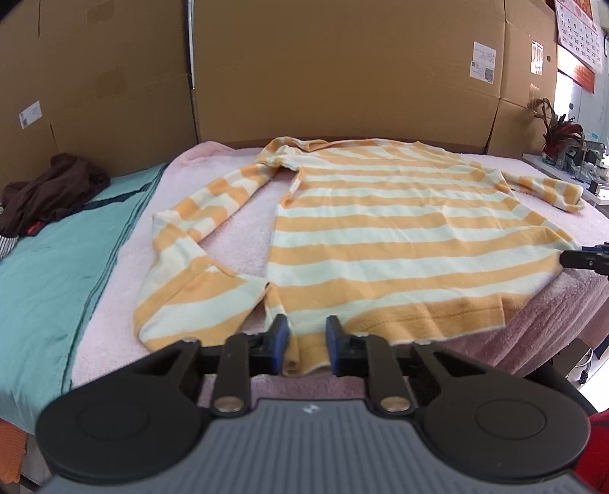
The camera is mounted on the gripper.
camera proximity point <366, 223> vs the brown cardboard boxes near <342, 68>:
Point <366, 223>
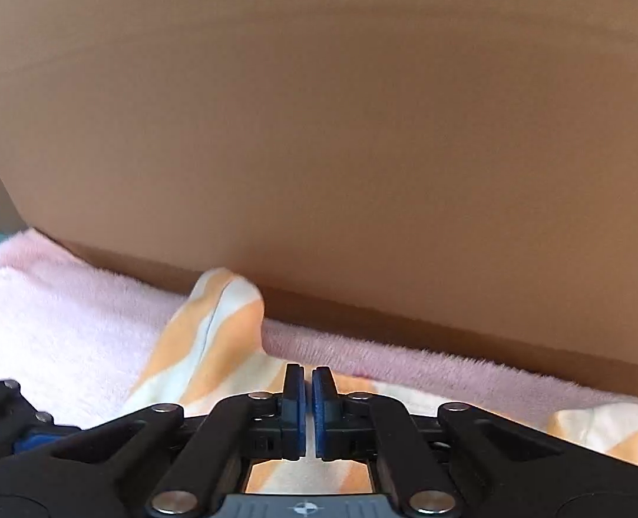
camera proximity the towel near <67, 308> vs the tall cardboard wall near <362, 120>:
The tall cardboard wall
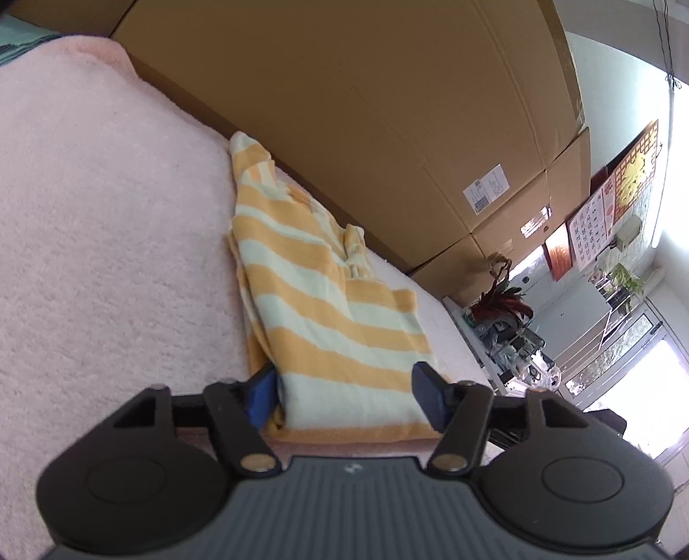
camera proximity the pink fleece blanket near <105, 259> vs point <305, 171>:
The pink fleece blanket near <105, 259>
